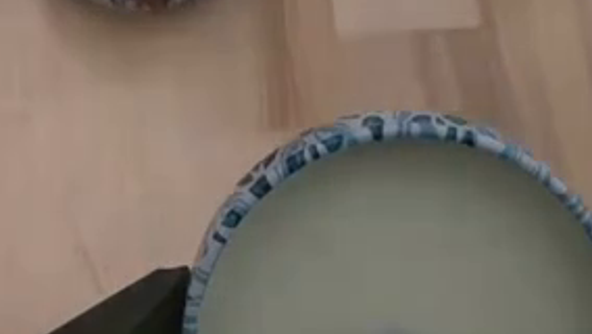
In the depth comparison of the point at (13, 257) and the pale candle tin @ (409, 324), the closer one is the pale candle tin @ (409, 324).
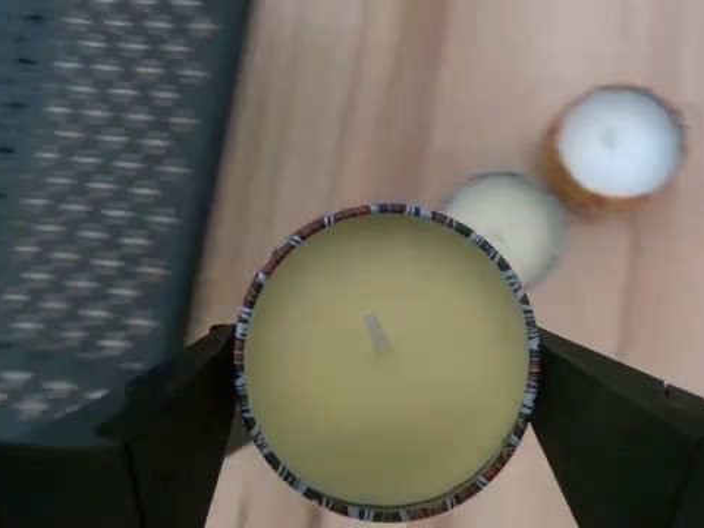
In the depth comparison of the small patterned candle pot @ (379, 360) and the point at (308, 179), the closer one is the small patterned candle pot @ (379, 360).
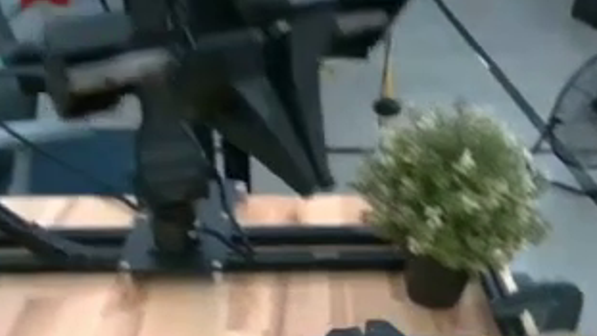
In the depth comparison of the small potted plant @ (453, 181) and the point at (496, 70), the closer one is the small potted plant @ (453, 181).
